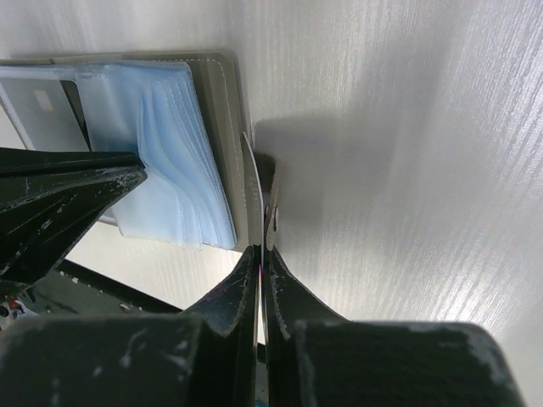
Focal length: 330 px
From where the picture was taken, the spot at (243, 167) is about 15.4 cm away.
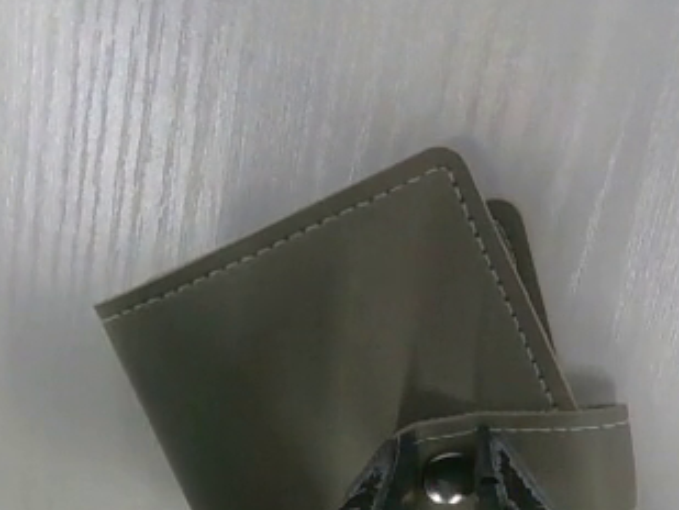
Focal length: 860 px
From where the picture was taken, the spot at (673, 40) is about 13.0 cm away.
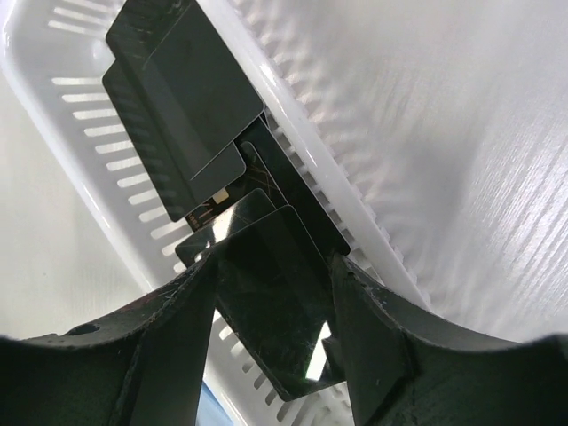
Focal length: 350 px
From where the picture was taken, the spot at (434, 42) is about 11.3 cm away.
